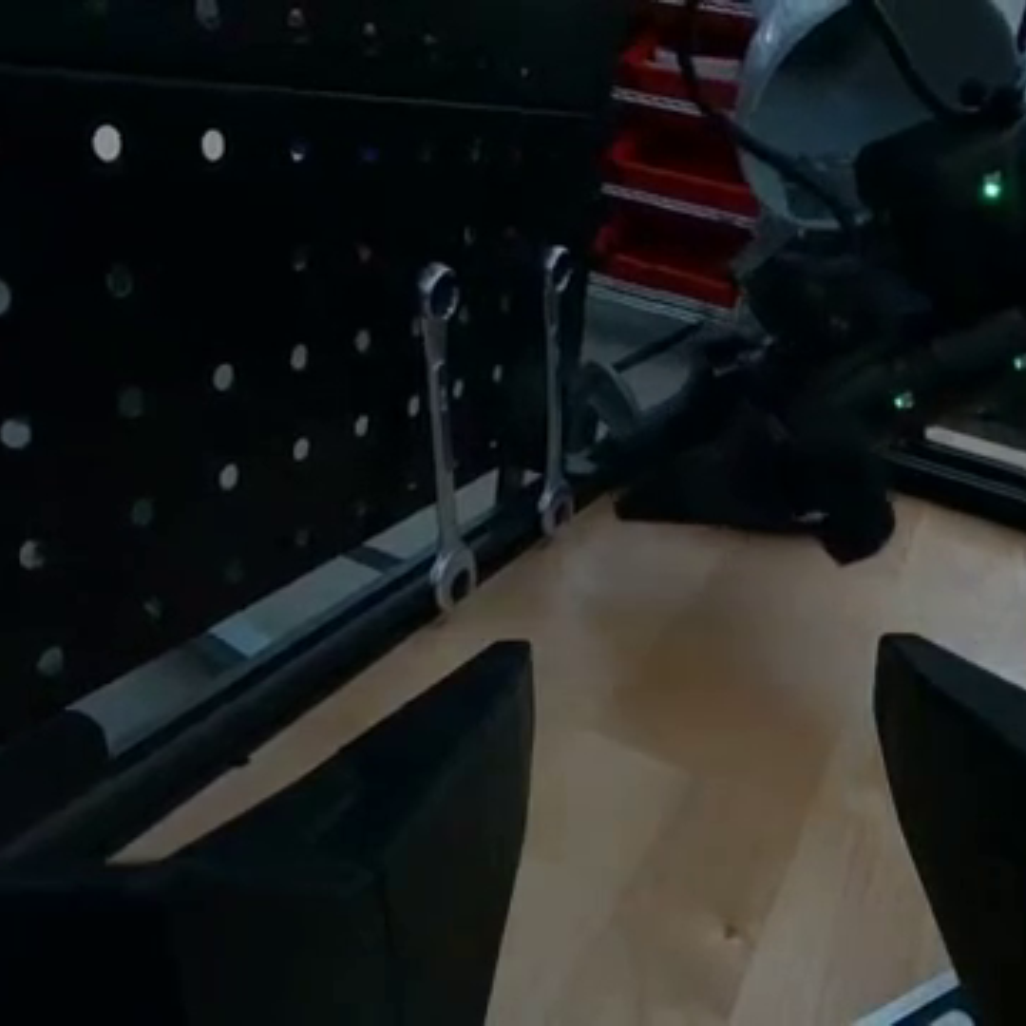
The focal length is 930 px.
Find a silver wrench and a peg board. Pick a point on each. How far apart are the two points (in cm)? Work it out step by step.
Silver wrench: pixel (437, 289), depth: about 34.4 cm
Peg board: pixel (64, 374), depth: about 22.2 cm
Difference in the image plane: about 8.4 cm
Depth difference = 34.4 - 22.2 = 12.2 cm
Straight-line distance = sqrt(difference in the image plane^2 + depth difference^2) = sqrt(8.4^2 + 12.2^2) = 14.8 cm
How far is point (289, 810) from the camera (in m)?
0.065
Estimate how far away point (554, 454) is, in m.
0.457
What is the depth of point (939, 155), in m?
0.368
